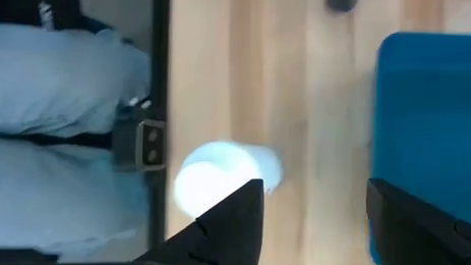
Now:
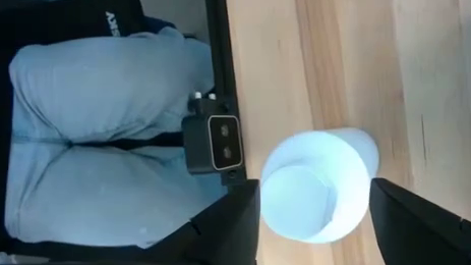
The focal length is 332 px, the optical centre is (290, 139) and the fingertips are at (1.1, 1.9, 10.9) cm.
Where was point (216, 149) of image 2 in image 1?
[144, 150]
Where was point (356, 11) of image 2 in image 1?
[277, 52]
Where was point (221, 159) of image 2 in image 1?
[147, 160]
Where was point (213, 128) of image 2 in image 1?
[144, 133]
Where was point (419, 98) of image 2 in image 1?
[319, 129]
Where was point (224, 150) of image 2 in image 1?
[150, 153]
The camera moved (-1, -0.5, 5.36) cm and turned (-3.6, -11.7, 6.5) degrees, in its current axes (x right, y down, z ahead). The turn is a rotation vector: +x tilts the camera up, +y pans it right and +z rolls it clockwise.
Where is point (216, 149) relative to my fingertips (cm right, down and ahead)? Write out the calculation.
Same point in image 1: (144, 150)
Lens distortion: small
Without the rotation = (144, 150) rotated by (3.6, 11.7, -6.5) degrees = (220, 141)
Parallax in y = 141 − 149 = -8 px, too small to triangulate
Depth ≈ 24.9 cm
Right of the camera = (x − centre x) × depth ÷ focal length = (216 − 290) × 24.9 ÷ 332 = -5.5 cm
Down from the camera = (y − centre y) × depth ÷ focal length = (149 − 139) × 24.9 ÷ 332 = 0.8 cm
Offset = (right, down, depth) − fingertips = (-5.5, 0.8, 24.9) − (1.1, 1.9, 10.9) = (-6.6, -1.1, 14.0) cm
Between the fingers? no
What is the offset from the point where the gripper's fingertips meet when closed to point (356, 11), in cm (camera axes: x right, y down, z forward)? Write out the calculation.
Same point in image 1: (277, 52)
Lens distortion: small
Without the rotation = (277, 52) rotated by (3.6, 11.7, -6.5) degrees = (334, 26)
Parallax in x = 334 − 356 = -22 px
Pixels from centre = 334 − 290 = 44 px
Depth = (focal length × move right − pixels from centre × move ahead) ÷ parallax = (332 × (-1) − 44 × 5.36) ÷ (-22) = (-332 − 235.84) ÷ (-22) = -567.84 ÷ (-22) = 25.8 cm
Right of the camera = (x − centre x) × depth ÷ focal length = (356 − 290) × 25.8 ÷ 332 = 5.1 cm
Down from the camera = (y − centre y) × depth ÷ focal length = (11 − 139) × 25.8 ÷ 332 = -9.9 cm
Offset = (right, down, depth) − fingertips = (5.1, -9.9, 25.8) − (1.1, 1.9, 10.9) = (4.0, -11.8, 14.9) cm
Between the fingers? no
